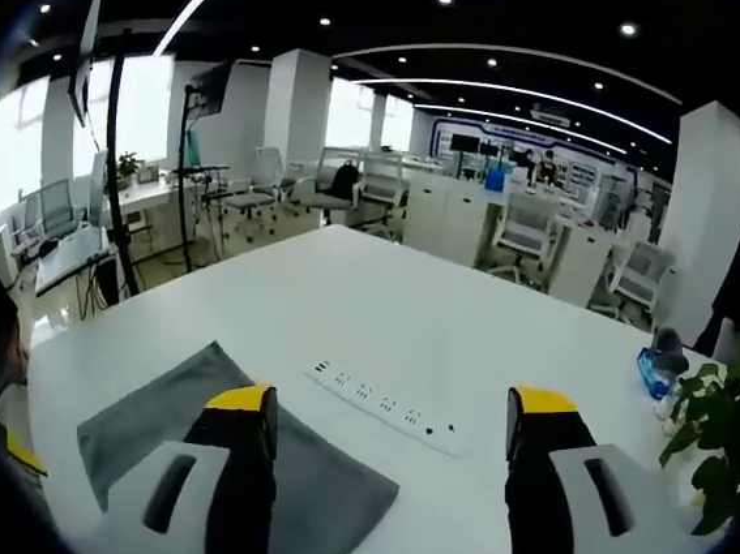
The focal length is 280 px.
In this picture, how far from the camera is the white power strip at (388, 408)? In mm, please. 374 mm
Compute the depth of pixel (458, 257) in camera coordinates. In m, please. 2.560 m
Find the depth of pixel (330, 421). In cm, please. 34.4 cm
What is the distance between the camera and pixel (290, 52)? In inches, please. 124.2 in
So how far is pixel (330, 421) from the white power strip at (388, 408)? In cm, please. 8.7 cm
